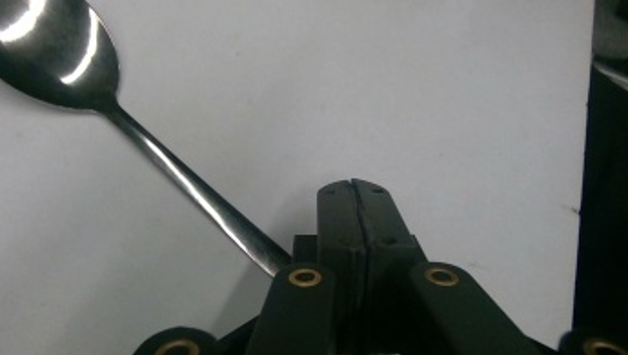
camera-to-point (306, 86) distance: 0.142 m
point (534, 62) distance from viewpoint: 0.164 m
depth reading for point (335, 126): 0.136 m
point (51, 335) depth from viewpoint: 0.096 m
